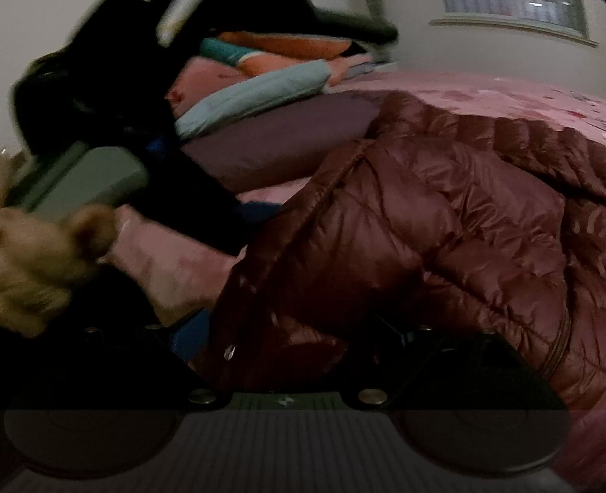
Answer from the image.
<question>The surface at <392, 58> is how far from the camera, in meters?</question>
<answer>2.05</answer>
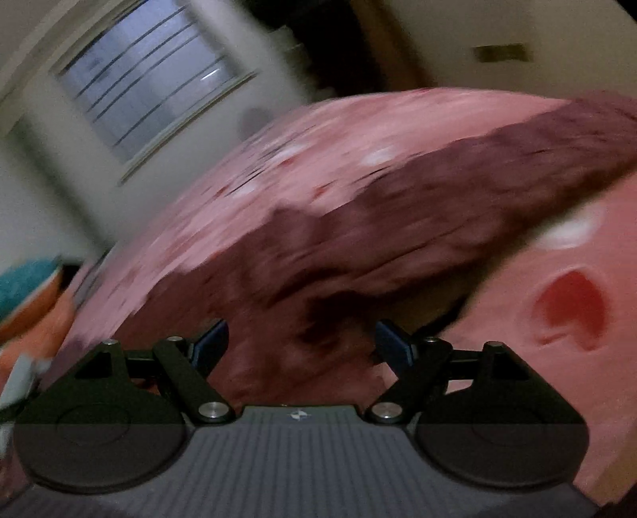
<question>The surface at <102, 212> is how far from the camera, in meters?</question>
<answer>1.96</answer>
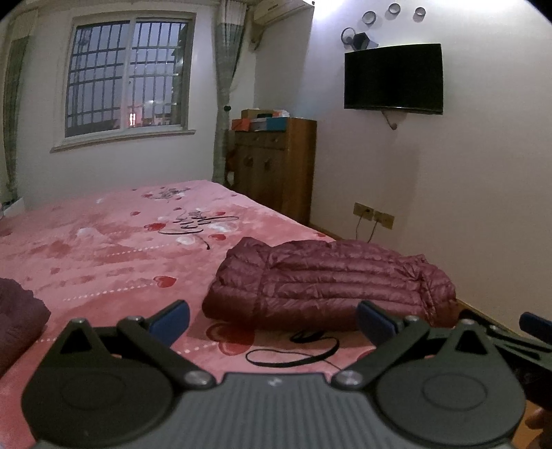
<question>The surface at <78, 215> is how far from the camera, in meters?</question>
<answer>0.94</answer>
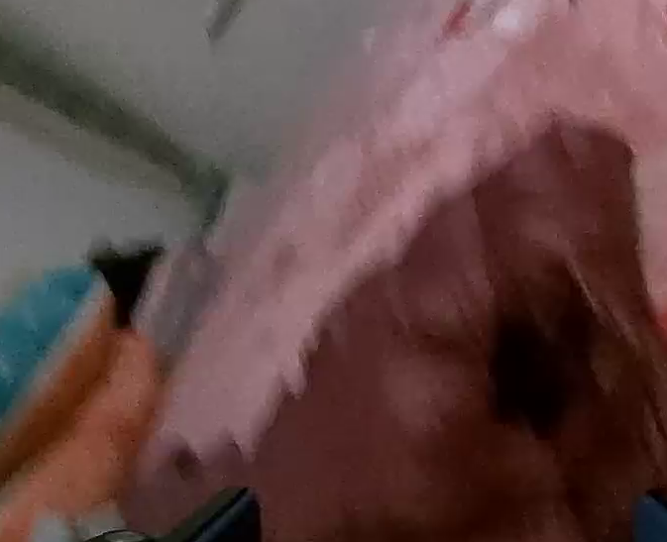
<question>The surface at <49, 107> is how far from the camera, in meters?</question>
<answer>2.71</answer>
